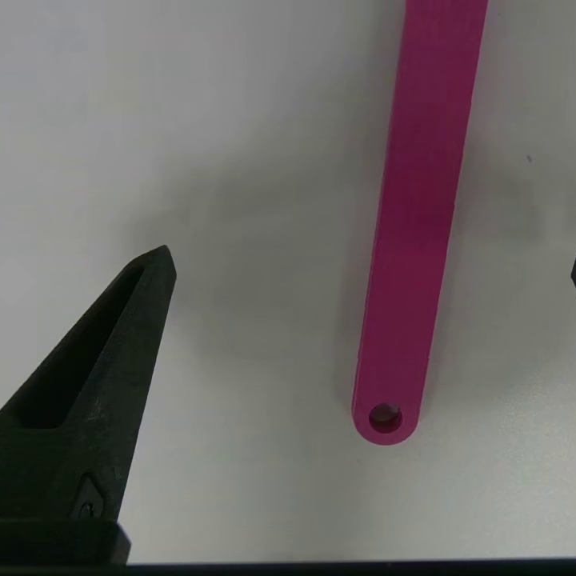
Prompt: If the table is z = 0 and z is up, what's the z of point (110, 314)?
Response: about 49 millimetres

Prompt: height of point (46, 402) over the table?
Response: about 68 millimetres

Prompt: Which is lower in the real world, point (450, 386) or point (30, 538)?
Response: point (450, 386)

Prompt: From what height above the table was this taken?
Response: about 138 millimetres

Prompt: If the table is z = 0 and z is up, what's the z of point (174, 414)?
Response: about 0 millimetres

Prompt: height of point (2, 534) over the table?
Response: about 91 millimetres

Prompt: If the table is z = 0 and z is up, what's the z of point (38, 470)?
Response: about 80 millimetres

